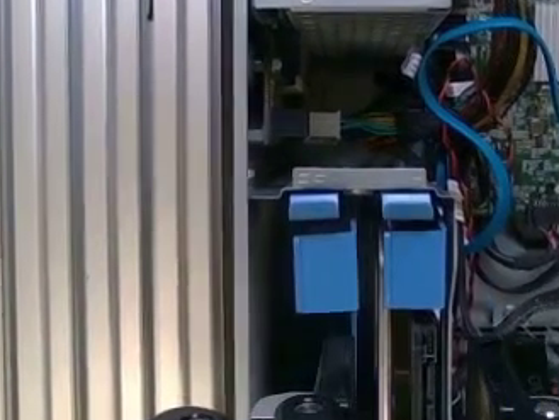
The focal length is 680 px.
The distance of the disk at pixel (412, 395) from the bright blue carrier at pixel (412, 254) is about 0.050 metres.
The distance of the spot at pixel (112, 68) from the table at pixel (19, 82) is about 0.051 metres.
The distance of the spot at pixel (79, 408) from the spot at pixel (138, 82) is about 0.184 metres.
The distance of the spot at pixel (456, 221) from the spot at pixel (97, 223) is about 0.226 metres.
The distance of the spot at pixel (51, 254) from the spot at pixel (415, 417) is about 0.235 metres.
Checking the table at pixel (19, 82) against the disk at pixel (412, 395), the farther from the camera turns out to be the table.
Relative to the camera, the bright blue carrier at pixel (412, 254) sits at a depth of 0.222 metres.
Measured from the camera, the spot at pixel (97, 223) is 0.384 metres away.
